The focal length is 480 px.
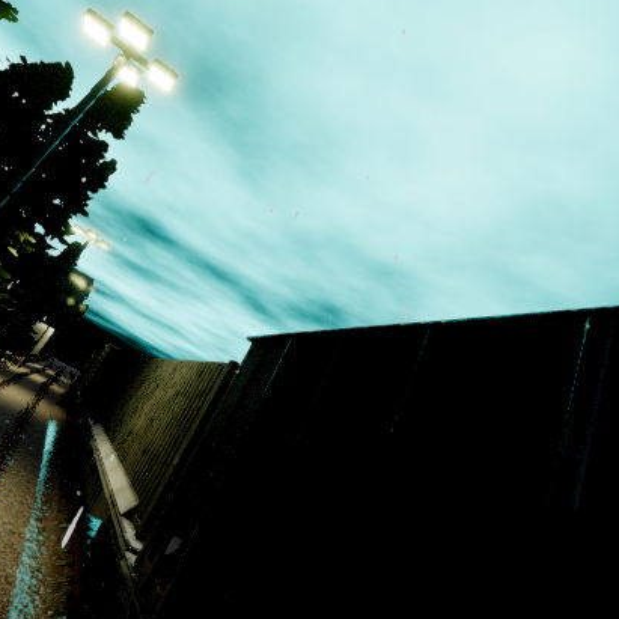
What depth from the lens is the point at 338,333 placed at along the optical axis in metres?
4.47

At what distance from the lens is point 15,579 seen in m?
8.38

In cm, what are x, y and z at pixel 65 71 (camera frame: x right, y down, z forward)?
(-981, -967, 1834)

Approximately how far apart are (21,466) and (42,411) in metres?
14.7

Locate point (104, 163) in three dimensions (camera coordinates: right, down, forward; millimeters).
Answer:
(-16746, -12252, 38364)

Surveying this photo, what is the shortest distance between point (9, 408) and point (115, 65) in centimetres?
1793

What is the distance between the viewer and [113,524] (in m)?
7.76

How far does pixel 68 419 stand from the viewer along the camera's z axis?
29.5m

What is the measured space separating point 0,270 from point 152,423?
22804 mm

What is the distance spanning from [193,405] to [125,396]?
8045 mm

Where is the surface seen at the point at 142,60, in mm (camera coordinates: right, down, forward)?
(-4160, -6237, 11255)

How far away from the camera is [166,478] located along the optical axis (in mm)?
7437

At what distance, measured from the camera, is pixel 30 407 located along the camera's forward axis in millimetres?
26131

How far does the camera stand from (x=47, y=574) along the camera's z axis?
29.3ft

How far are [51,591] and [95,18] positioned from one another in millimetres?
11436

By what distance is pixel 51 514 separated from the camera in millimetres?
12017

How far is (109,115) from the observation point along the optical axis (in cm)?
2827

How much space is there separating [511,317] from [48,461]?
18.1 meters
